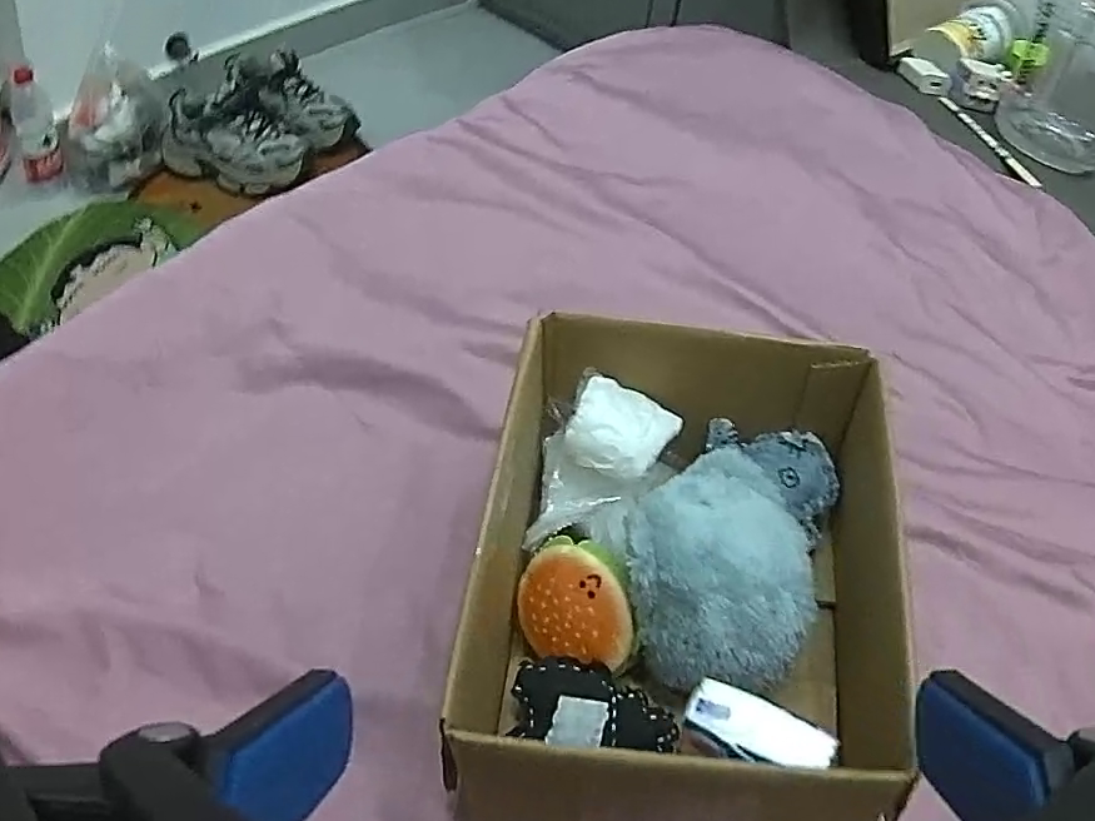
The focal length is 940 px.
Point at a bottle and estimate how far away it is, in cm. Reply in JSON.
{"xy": [39, 125], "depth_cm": 107.7}
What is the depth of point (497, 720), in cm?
34.9
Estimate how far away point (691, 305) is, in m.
0.53
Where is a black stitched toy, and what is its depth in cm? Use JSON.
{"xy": [590, 713], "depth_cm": 33.7}
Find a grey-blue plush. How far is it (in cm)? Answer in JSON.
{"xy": [721, 576], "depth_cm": 33.2}
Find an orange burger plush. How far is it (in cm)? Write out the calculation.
Location: (577, 607)
Edges: (567, 658), (591, 542)
Size in pixels = sqrt((591 - 567)**2 + (658 - 542)**2) = 118 px
True size ~ 4.6 cm
Depth = focal length * true size / size in pixels = 940 * 4.6 / 118 = 36.6 cm
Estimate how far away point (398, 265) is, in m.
0.52
